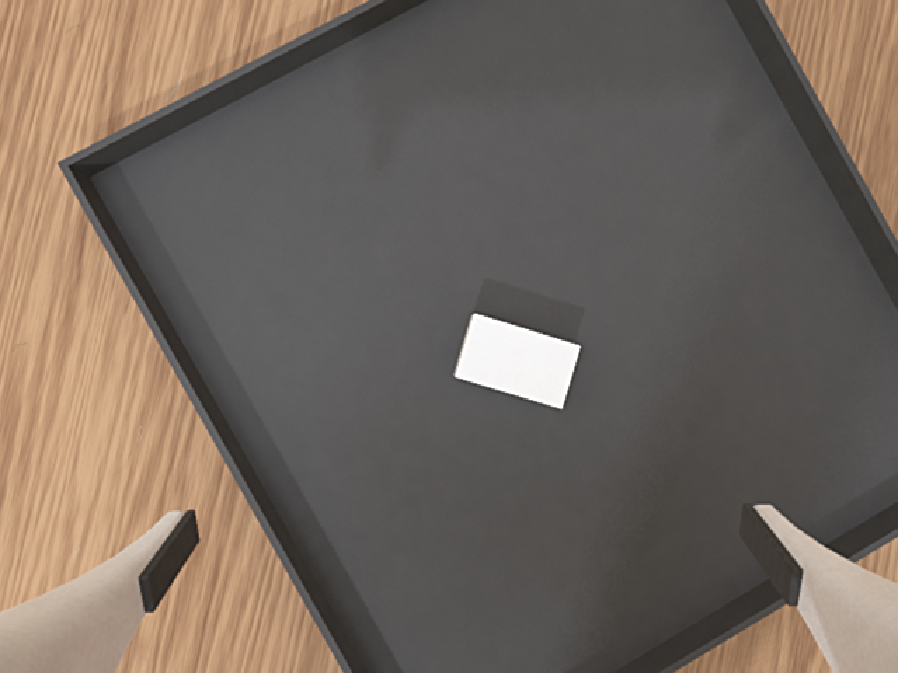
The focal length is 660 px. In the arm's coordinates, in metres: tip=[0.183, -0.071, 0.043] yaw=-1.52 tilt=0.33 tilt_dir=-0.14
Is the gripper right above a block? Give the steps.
Block: at (517, 361)
Where the gripper would land: (448, 448)
Error right in the image ≈ 0.019 m
Error up in the image ≈ 0.025 m
Image right, in the arm's axes = (cos(yaw), sin(yaw)) = (cos(-1.52), sin(-1.52)) = (0.051, -0.999)
Image up, in the arm's axes = (-sin(yaw), cos(yaw)) = (0.999, 0.051)
Move = error right * image right + error up * image up = 0.019 * (0.051, -0.999) + 0.025 * (0.999, 0.051) = (0.026, -0.018) m
New position = tip + move = (0.183, -0.071) + (0.026, -0.018) = (0.209, -0.089) m
Distance to move = sqrt(0.026^2 + (-0.018)^2) = 0.032 m
Lined up (within 0.02 m)? 0.032 >= 0.02, so no
